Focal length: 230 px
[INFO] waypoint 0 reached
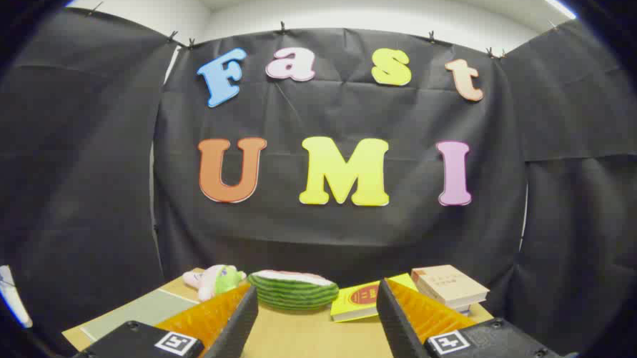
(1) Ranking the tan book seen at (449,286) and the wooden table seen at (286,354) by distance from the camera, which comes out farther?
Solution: the tan book
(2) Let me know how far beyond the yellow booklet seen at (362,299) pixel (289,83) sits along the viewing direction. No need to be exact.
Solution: 26 centimetres
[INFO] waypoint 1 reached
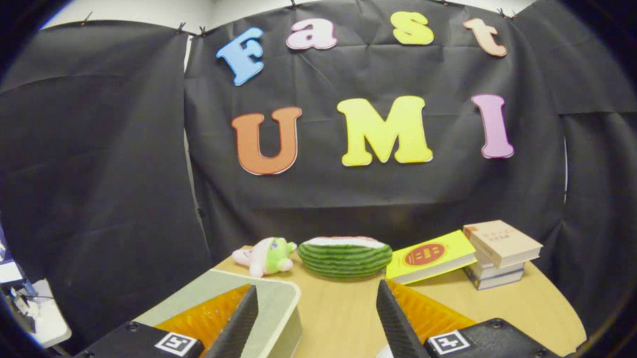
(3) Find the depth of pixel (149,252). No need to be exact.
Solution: 73 centimetres
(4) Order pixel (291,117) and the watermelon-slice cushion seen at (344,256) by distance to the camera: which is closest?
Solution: the watermelon-slice cushion seen at (344,256)
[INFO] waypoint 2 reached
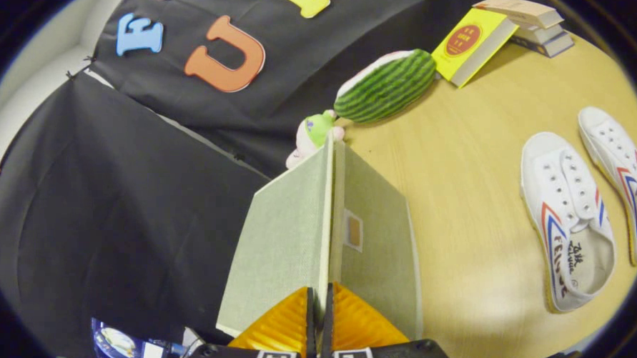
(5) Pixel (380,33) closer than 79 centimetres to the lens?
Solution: yes
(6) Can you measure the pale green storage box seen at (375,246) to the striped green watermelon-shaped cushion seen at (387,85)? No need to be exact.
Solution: 41 centimetres
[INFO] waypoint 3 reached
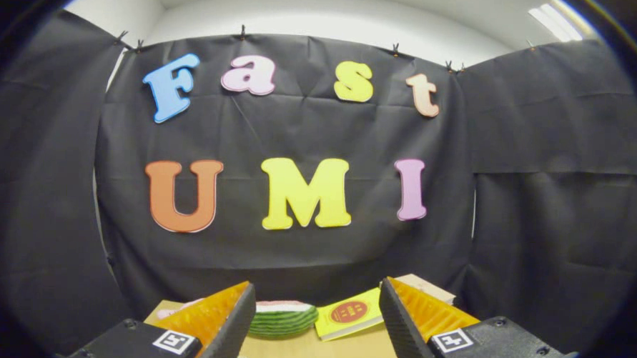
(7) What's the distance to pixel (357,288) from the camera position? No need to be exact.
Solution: 86 centimetres
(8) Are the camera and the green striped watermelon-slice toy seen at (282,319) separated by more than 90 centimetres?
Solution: no
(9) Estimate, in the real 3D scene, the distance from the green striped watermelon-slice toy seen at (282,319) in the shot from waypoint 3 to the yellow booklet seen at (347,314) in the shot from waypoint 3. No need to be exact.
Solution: 19 centimetres
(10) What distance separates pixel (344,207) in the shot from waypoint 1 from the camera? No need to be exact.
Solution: 85 centimetres
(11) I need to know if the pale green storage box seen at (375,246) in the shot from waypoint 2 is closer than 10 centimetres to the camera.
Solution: no
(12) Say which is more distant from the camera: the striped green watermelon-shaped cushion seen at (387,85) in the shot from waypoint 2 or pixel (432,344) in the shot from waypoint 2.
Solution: the striped green watermelon-shaped cushion seen at (387,85) in the shot from waypoint 2
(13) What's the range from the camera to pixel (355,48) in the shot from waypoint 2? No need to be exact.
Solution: 60 centimetres
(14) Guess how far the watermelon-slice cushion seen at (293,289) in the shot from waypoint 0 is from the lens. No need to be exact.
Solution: 58 centimetres
